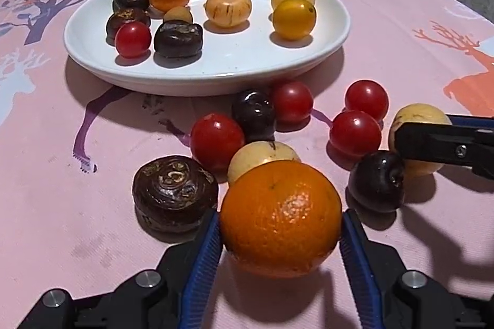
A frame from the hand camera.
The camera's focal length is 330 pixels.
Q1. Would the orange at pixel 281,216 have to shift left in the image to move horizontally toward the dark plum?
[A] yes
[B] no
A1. B

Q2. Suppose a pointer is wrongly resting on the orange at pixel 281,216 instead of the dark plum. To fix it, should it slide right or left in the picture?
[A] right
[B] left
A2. A

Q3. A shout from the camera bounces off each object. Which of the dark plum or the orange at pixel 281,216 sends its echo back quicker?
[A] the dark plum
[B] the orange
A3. B

